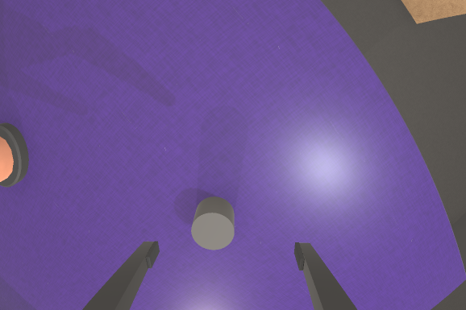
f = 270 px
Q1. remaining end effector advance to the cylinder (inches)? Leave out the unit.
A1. 5.1

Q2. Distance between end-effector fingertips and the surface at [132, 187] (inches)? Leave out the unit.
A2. 8.3

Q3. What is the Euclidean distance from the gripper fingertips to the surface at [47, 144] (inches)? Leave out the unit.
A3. 11.6

